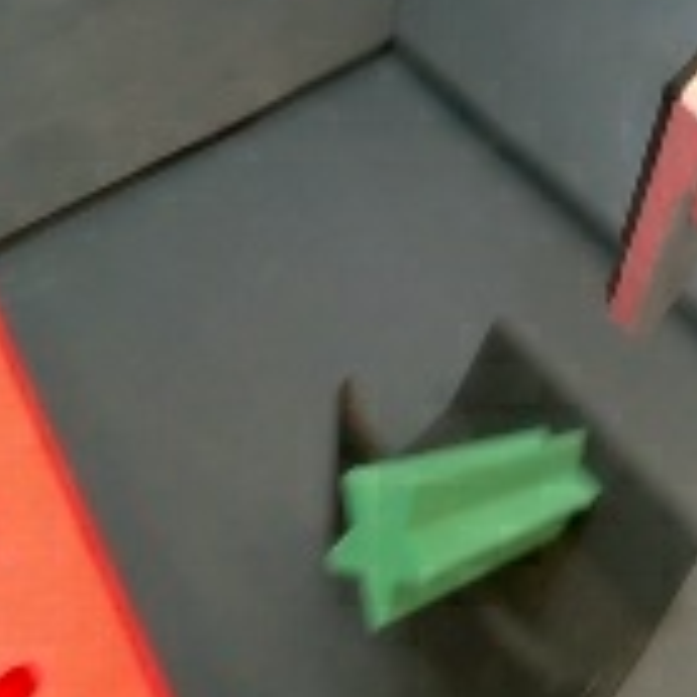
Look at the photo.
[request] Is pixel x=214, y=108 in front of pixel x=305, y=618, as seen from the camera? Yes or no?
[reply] No
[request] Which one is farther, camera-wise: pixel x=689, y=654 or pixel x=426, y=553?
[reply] pixel x=689, y=654
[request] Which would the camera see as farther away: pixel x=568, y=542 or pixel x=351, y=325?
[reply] pixel x=351, y=325
